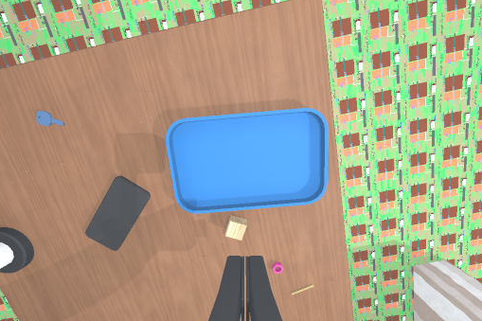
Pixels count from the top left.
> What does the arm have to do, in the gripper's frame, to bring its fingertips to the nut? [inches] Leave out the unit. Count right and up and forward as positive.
(+2.7, -8.9, +11.5)
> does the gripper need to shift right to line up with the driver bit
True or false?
true
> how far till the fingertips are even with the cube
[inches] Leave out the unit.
10.6
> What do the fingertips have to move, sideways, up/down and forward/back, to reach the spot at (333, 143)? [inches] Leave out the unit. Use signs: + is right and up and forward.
(+6.2, +1.1, +12.2)
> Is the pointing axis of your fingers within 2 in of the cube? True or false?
false
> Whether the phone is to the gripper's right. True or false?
false
